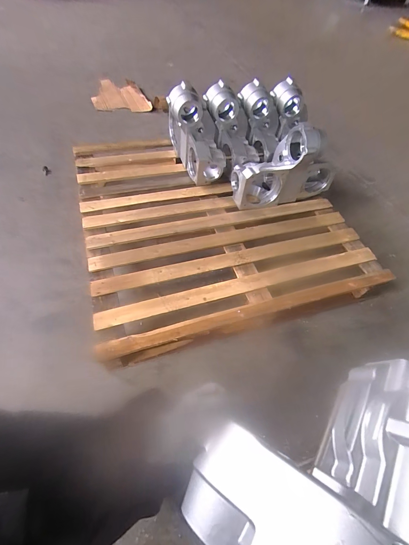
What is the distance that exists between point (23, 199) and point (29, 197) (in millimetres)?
29

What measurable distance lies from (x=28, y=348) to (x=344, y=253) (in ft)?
4.098

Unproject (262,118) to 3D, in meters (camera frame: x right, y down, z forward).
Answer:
(0.262, -0.700, 1.189)

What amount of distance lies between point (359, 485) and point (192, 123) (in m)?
1.220

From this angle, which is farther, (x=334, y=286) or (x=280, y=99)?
(x=280, y=99)

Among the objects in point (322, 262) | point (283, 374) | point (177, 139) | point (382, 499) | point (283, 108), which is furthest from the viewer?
point (177, 139)

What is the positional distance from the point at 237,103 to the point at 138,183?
55.5cm

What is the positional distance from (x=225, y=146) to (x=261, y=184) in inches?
9.93

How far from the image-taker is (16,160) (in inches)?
54.59

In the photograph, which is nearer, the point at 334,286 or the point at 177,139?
the point at 334,286

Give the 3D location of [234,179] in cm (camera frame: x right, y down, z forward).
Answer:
(12.9, -40.3, 113.2)

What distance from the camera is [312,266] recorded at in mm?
1040

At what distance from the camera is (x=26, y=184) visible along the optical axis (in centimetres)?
134.7

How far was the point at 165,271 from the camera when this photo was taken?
94.8cm

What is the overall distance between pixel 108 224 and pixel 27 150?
30.82 inches

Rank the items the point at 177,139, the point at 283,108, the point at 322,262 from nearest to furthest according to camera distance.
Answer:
1. the point at 322,262
2. the point at 283,108
3. the point at 177,139

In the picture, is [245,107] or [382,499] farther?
[245,107]

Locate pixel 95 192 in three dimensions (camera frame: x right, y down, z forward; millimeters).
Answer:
(-489, -358, 1172)

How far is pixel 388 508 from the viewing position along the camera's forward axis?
10.49 inches

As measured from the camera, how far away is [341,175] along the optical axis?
1529 mm

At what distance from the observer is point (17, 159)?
1.385 meters

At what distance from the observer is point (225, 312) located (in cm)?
87.4

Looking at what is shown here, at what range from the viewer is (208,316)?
865mm
